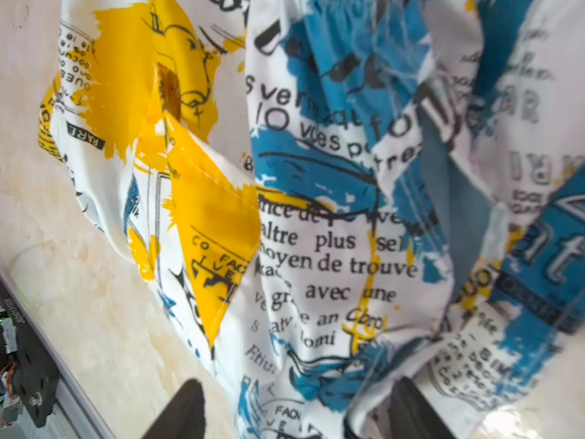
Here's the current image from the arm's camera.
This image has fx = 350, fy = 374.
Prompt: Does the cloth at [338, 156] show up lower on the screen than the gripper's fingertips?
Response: No

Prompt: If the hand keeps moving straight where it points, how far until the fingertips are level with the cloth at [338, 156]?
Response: 0.046 metres

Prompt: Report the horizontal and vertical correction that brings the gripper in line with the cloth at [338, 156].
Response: Right 0.016 metres and up 0.047 metres

